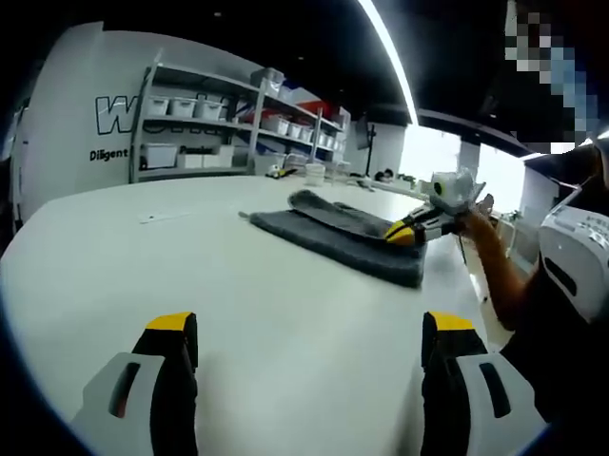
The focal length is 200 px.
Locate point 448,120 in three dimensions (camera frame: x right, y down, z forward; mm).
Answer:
(3871, -2952, 3959)

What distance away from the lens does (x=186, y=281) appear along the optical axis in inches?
7.55

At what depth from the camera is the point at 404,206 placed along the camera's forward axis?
1.042 m

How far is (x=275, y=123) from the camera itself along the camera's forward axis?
2896 mm

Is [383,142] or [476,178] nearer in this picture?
[476,178]

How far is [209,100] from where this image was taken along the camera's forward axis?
7.384 feet

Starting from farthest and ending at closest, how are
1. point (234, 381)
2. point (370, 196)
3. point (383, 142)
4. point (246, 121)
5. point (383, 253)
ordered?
point (383, 142) → point (246, 121) → point (370, 196) → point (383, 253) → point (234, 381)

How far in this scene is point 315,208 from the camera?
0.520 meters

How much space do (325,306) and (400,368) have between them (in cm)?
10.2

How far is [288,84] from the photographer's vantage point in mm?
3480

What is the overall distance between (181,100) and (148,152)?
0.664 meters

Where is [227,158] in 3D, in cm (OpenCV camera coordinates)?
(-107.5, -92.5, 244.1)

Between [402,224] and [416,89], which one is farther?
[416,89]

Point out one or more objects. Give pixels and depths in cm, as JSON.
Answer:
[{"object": "grey towel", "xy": [333, 233], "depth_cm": 38.6}, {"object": "white table", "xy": [237, 286], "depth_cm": 20.7}]

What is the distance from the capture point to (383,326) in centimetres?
17.6

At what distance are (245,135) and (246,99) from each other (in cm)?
63.2

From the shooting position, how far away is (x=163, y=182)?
29.51 inches

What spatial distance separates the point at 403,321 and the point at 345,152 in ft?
21.654
